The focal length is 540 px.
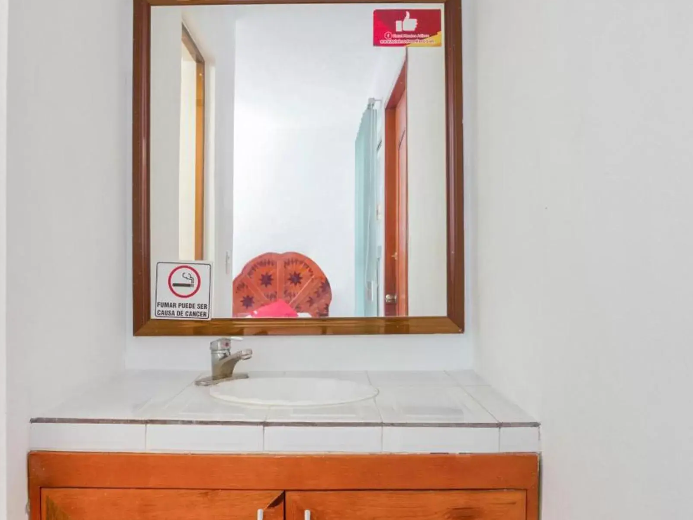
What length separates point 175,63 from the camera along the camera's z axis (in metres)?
1.59

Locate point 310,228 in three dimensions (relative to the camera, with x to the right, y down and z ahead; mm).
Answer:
(-109, -91, 1581)

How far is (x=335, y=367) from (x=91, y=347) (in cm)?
67

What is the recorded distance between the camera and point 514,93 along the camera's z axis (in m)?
1.24

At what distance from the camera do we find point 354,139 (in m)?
1.59

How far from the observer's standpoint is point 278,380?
4.81 feet

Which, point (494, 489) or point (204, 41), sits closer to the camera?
point (494, 489)

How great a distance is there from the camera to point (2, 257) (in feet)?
3.22

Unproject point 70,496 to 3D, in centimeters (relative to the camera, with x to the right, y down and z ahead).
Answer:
(-56, 48, 106)

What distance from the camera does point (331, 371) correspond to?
1.60m

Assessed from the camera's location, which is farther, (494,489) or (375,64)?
(375,64)

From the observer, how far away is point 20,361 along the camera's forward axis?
1029 mm

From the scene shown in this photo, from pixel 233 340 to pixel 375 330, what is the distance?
420 millimetres

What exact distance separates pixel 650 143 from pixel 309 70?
1083 mm

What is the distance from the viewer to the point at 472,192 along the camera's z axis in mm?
1605

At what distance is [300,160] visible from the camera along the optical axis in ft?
5.20

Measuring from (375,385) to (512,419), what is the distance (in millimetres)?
406

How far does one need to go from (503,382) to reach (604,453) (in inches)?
19.9

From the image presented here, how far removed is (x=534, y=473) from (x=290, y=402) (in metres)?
0.52

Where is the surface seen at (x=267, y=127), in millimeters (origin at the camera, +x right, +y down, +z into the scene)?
(-234, -386, 1580)
